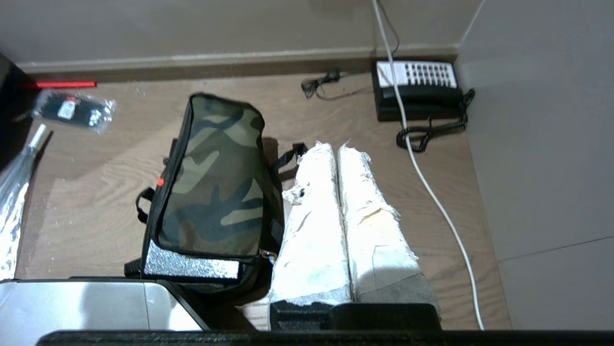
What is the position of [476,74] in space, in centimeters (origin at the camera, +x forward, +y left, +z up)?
(70.4, -38.1, 23.2)

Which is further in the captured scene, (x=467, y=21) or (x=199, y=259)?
(x=467, y=21)

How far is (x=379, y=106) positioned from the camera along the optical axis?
754 millimetres

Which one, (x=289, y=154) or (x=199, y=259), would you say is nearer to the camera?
(x=199, y=259)

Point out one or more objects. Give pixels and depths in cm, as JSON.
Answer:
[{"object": "telephone", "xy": [417, 85], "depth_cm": 74.0}]

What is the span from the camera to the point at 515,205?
581mm

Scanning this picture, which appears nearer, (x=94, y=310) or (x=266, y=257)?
(x=94, y=310)

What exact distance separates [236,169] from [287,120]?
0.891 feet

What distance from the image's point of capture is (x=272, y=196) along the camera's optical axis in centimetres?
65.4

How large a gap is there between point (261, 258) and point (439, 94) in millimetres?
549

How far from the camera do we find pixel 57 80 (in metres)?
0.849

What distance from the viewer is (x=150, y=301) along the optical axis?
411 millimetres

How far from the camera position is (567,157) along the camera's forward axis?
45.6 centimetres

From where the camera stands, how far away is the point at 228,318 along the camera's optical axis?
0.630 metres

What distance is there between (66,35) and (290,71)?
1.767ft

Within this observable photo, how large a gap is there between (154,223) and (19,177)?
1.672 feet

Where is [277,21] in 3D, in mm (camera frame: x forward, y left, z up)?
(701, 73, 349)

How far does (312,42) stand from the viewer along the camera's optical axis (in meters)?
0.760
